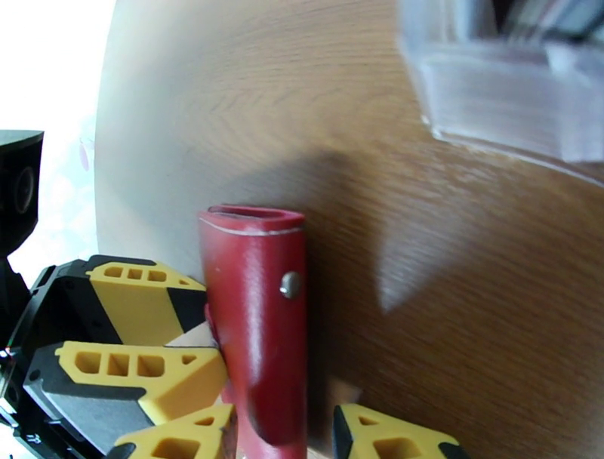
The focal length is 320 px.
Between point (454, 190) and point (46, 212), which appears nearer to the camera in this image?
point (454, 190)

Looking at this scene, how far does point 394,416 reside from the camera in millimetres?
86

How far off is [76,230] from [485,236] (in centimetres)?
62.8

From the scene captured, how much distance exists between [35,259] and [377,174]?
2.083ft

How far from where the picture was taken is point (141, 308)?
13.4cm

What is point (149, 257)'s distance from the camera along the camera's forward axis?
0.772 ft

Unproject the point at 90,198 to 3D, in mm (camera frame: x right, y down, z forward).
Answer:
(-384, -93, 490)

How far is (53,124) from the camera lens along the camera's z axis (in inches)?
15.34

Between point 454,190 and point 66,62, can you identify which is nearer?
point 454,190

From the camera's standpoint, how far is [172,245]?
0.614ft

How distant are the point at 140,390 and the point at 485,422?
9.8 centimetres

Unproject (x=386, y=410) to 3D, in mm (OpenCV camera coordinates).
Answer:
(28, 51, 88)

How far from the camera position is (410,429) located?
6.9 cm

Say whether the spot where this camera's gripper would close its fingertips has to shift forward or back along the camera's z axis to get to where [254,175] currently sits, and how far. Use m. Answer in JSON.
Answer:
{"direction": "forward", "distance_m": 0.025}

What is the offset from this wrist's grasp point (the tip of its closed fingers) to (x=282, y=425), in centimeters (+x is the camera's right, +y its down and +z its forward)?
(-0.7, 0.8, 0.1)

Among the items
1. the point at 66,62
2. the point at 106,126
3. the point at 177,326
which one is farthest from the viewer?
the point at 66,62

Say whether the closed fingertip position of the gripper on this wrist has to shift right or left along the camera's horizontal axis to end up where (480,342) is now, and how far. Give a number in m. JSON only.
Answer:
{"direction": "right", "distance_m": 0.041}

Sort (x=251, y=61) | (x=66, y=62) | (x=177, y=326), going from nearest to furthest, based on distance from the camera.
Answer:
(x=251, y=61), (x=177, y=326), (x=66, y=62)

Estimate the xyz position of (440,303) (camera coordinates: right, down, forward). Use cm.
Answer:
(3.5, 1.4, 7.1)

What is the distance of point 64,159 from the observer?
0.430m

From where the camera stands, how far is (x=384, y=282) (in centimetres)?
8.2

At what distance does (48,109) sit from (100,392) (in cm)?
55.9

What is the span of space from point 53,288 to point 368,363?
13.6 centimetres

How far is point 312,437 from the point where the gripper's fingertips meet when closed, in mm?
44

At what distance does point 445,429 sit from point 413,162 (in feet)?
0.244

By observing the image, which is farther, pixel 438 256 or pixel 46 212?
pixel 46 212

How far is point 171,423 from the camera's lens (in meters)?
0.069
